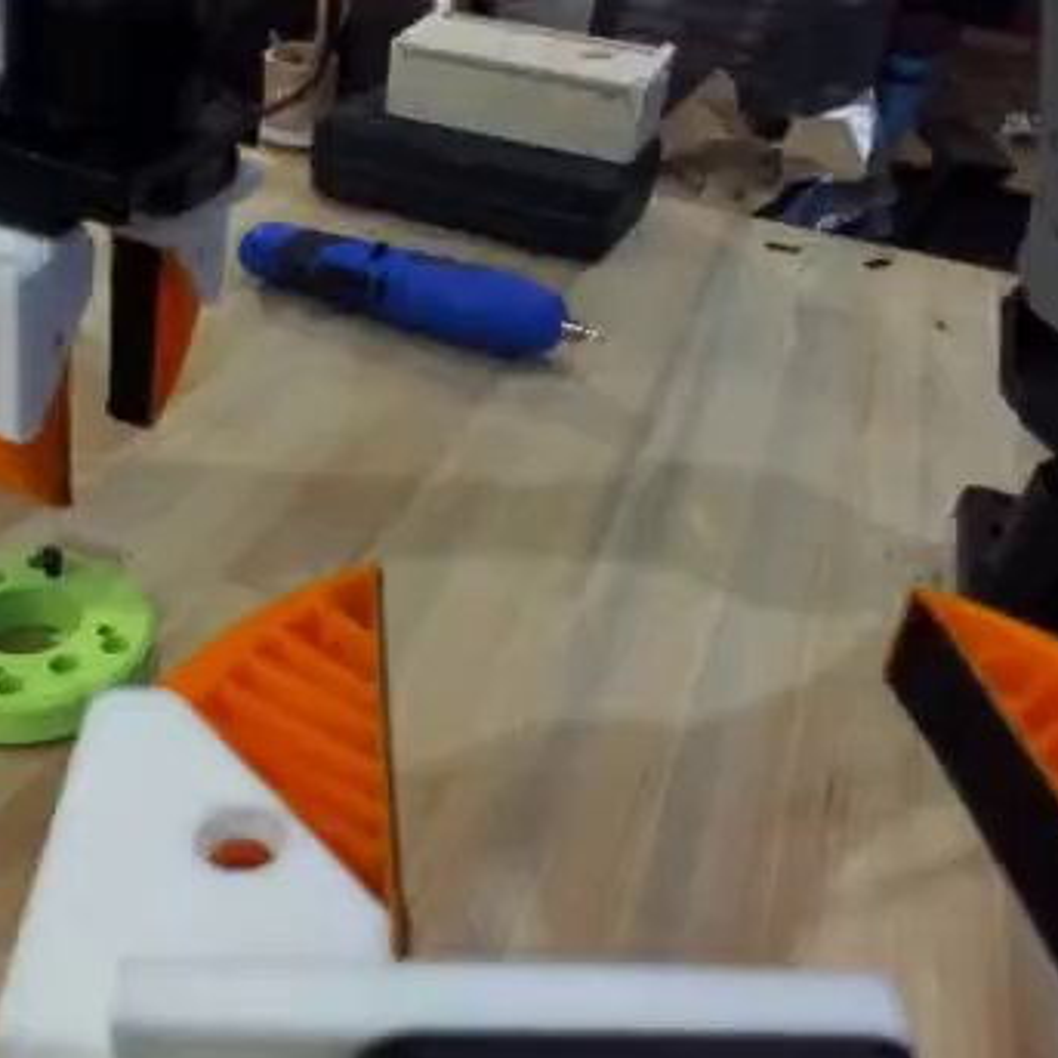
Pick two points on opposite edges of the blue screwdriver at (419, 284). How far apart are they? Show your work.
True span ~ 4.4 cm
Edge pixels: (408, 328), (428, 253)
Apparent span = sqrt((428 - 408)**2 + (328 - 253)**2) = 78 px
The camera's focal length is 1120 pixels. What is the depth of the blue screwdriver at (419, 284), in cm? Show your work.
Distance from the camera = focal length * true span / apparent span = 1120 * 4.4 / 78 = 63.2 cm
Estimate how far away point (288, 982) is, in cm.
10.2
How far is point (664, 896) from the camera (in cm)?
35.2
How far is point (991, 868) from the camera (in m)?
0.375
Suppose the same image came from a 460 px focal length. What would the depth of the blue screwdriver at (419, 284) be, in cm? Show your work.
Distance from the camera = focal length * true span / apparent span = 460 * 4.4 / 78 = 25.9 cm
